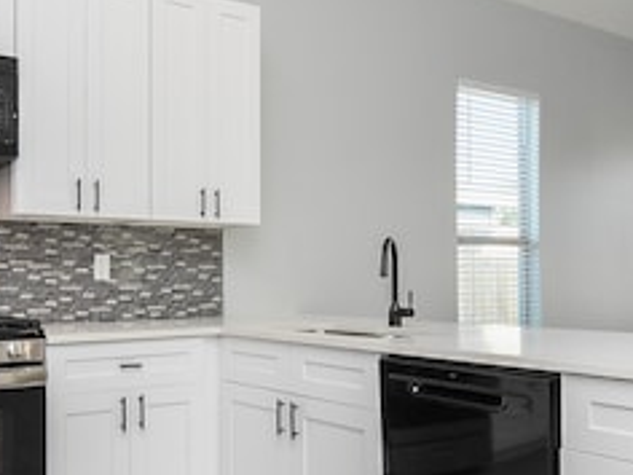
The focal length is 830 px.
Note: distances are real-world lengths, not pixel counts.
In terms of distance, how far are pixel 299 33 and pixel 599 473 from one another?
9.82ft

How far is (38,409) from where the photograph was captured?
282 centimetres

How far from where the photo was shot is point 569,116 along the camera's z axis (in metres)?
6.19

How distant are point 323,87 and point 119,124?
4.99 feet

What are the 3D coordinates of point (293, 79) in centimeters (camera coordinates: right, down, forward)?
(-14, -85, 444)

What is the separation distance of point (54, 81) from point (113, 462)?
152cm

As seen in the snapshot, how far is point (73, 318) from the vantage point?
3550mm

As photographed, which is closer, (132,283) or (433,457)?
(433,457)

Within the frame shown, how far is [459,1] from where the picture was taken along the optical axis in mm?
5447

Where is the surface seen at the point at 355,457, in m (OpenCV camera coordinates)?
(0.12, 0.74, 2.82)

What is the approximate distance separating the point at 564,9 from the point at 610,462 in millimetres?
4629

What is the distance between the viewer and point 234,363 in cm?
337

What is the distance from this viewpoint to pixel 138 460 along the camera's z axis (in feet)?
10.4

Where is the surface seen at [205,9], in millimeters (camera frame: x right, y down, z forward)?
(-511, -1022, 3681)

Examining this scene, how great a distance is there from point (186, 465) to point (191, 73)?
1.68 meters

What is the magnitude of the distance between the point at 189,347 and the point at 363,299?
1.57 meters

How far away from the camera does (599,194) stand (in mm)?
6363

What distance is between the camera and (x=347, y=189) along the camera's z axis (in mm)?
4685

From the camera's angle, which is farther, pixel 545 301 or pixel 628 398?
pixel 545 301

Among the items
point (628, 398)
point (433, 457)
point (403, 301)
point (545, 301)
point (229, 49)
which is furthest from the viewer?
point (545, 301)

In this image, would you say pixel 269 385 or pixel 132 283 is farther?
pixel 132 283

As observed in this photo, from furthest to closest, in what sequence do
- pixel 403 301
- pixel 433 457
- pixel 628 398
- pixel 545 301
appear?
pixel 545 301 → pixel 403 301 → pixel 433 457 → pixel 628 398

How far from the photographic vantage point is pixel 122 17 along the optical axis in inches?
134
